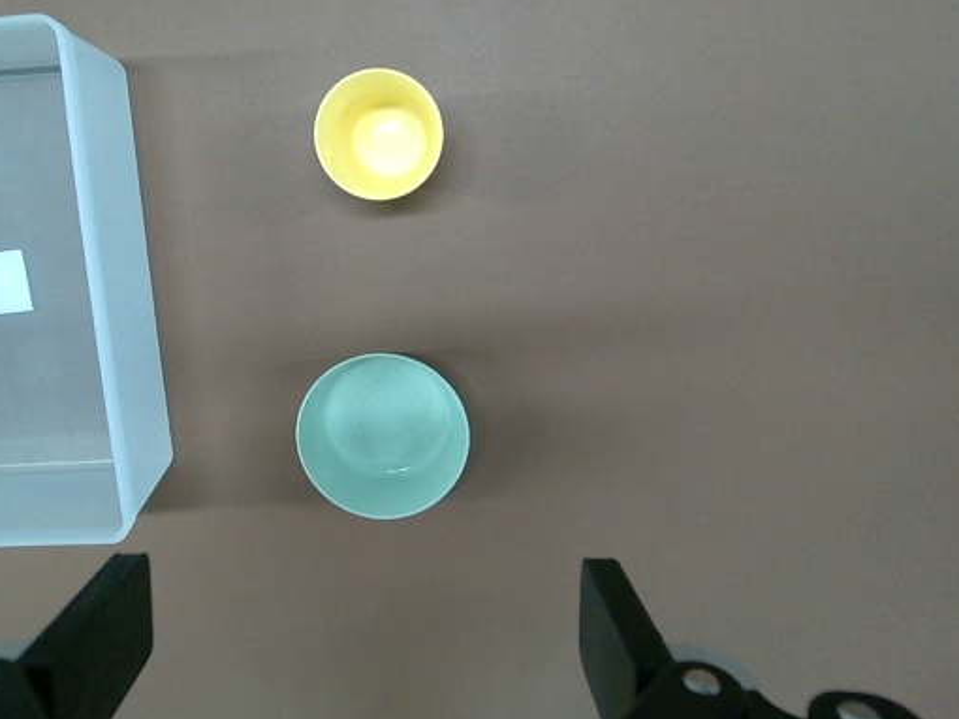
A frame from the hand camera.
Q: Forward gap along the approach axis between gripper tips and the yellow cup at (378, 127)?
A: 36.1 centimetres
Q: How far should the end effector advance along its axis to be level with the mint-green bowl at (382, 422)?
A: 38.1 centimetres
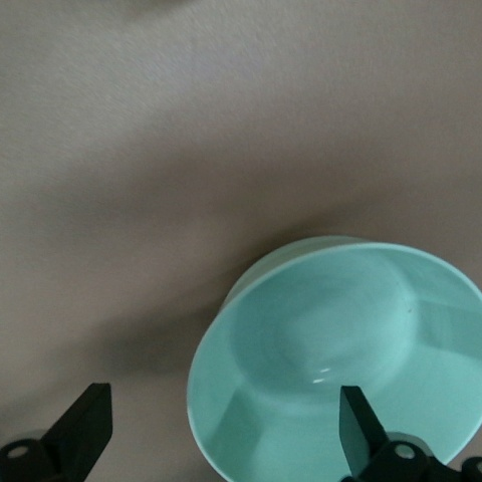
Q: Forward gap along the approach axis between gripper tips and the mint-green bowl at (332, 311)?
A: 2.5 centimetres
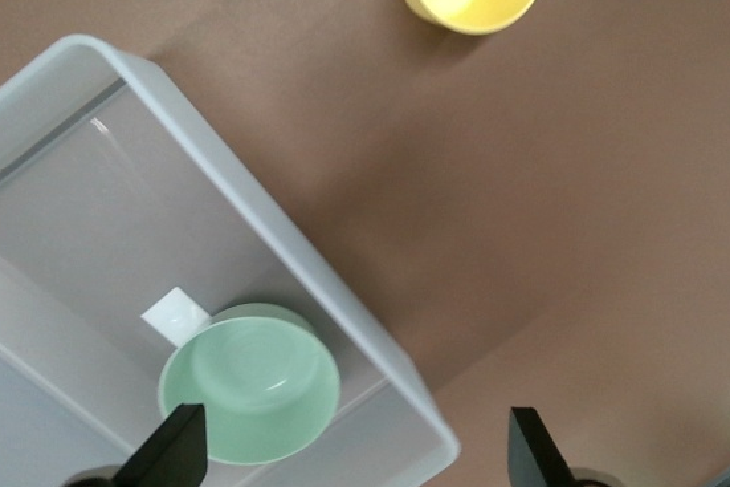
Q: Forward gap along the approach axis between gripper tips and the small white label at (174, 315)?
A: 21.0 centimetres
